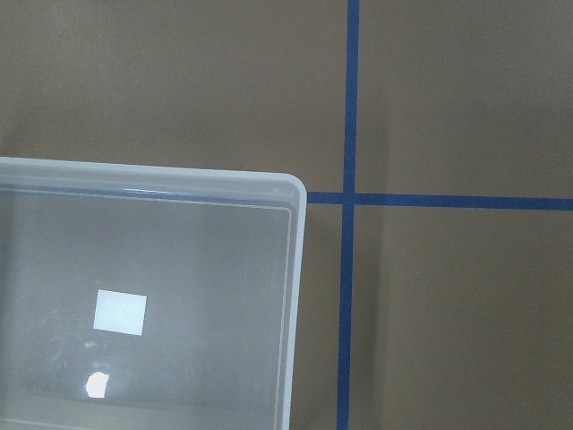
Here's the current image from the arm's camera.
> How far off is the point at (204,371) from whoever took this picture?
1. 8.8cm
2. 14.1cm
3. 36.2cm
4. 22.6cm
3.
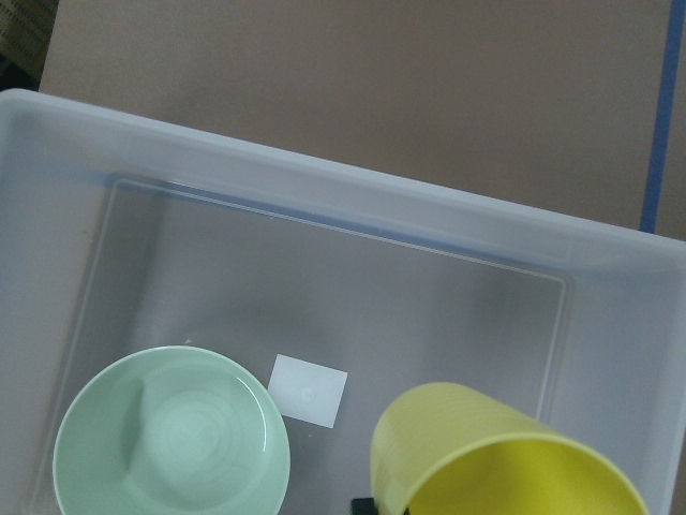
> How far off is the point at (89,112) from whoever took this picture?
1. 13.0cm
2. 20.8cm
2.
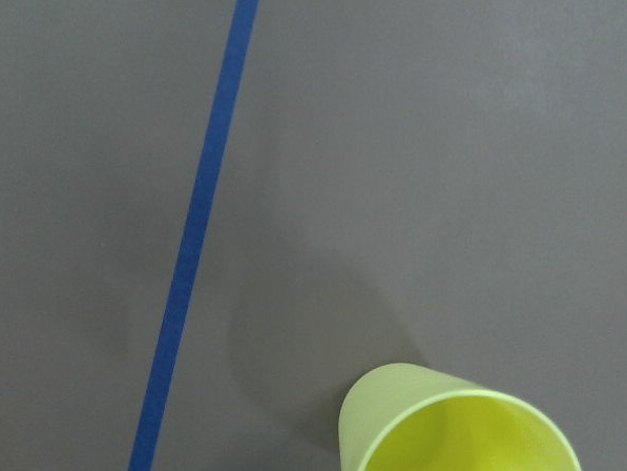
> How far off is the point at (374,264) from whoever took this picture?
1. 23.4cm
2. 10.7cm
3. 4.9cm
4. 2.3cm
1.
